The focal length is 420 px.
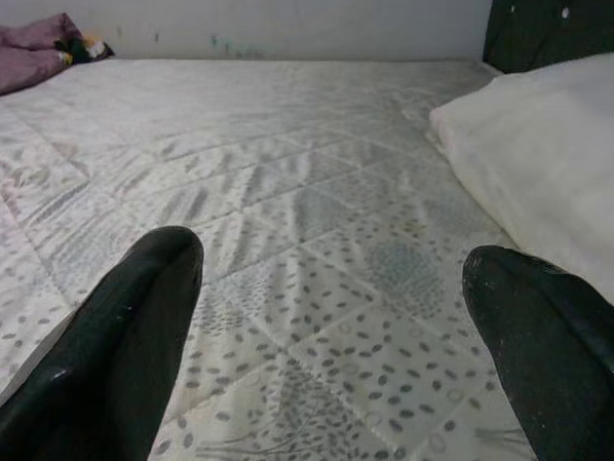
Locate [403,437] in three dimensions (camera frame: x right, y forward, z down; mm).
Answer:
(53, 232, 115)

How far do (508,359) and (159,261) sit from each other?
0.073 meters

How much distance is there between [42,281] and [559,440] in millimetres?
388

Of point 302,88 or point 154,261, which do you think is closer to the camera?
point 154,261

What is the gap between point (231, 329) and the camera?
30.2 cm

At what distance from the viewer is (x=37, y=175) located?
21.64 inches

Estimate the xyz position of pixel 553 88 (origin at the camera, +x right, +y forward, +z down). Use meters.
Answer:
(0.240, 0.404, -0.138)

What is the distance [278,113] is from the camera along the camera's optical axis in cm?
79.2

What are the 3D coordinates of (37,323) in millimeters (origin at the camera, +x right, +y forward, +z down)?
(-200, 311, 69)

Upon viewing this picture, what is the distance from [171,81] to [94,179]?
0.581 m

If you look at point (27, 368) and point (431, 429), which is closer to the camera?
point (27, 368)

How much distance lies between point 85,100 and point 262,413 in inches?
33.96

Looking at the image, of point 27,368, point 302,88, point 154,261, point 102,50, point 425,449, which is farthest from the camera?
point 102,50

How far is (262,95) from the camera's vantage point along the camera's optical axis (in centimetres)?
90.9

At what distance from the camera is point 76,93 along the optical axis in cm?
92.7

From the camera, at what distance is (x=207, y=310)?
32.0 cm

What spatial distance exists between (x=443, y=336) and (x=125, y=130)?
0.620 m

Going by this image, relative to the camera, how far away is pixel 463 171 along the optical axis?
0.510m

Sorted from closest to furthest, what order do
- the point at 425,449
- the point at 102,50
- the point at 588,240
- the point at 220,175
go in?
the point at 425,449 → the point at 588,240 → the point at 220,175 → the point at 102,50

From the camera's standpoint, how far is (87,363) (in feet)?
0.190

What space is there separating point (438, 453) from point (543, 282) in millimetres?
188

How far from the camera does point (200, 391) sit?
0.844 ft
